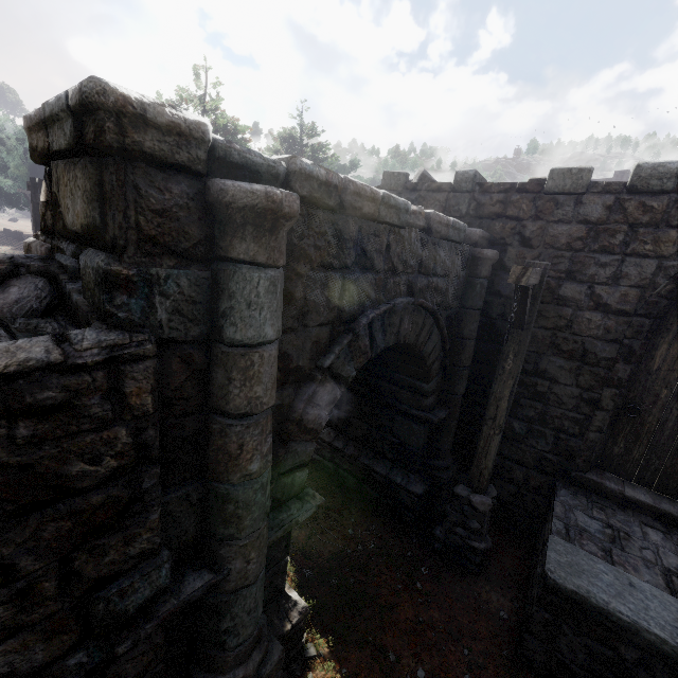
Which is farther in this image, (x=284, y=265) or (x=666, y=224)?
(x=666, y=224)

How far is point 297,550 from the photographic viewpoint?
5.18 meters

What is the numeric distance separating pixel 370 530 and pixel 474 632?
1919 mm

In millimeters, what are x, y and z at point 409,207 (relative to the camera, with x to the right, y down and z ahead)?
(734, -1374, 3531)

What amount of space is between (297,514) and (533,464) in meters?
4.80

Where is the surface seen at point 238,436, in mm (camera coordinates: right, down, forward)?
(-681, 666, 2305)

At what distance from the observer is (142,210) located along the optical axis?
1.72 meters

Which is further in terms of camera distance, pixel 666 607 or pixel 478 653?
pixel 478 653

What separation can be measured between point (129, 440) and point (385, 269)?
8.87ft

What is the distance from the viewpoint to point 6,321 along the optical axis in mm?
1925

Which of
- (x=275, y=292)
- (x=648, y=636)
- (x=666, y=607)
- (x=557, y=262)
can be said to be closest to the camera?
(x=275, y=292)

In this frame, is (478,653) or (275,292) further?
(478,653)

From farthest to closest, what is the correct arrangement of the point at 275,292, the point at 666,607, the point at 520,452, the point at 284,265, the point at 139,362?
the point at 520,452 → the point at 666,607 → the point at 284,265 → the point at 275,292 → the point at 139,362

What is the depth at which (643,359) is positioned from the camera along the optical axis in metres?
5.14

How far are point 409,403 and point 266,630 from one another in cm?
358

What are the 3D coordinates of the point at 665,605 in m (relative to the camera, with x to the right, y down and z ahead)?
(3.54, 2.88, 3.67)

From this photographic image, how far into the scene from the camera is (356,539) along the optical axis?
5598 millimetres

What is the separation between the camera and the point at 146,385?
71.9 inches

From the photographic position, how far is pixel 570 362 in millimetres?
5430

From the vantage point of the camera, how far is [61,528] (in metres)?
1.70

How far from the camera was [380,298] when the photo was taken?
3621mm

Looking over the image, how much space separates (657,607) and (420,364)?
365cm

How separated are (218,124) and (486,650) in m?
16.4
